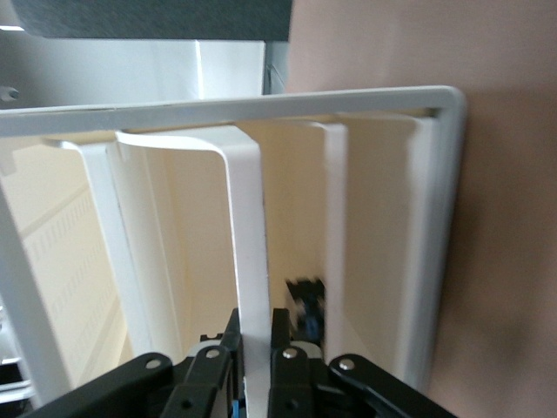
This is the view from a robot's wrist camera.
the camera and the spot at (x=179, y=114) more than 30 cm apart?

no

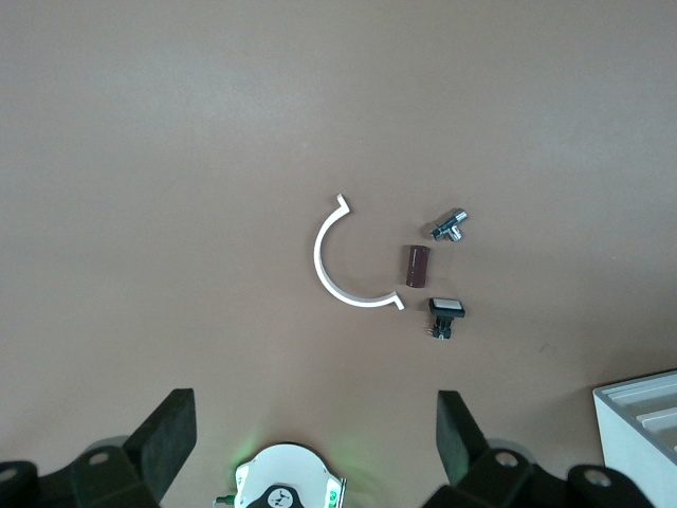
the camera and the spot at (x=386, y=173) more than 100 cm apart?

no

